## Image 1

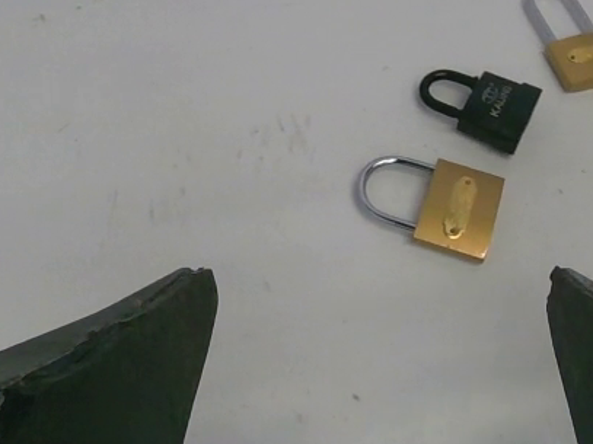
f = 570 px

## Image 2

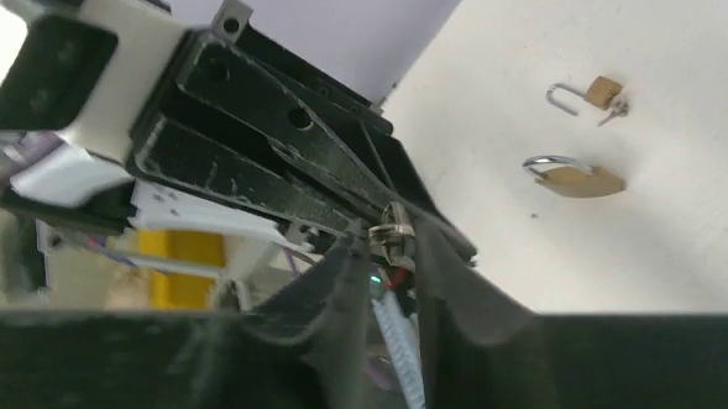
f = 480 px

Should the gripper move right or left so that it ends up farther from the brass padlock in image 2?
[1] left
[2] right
1
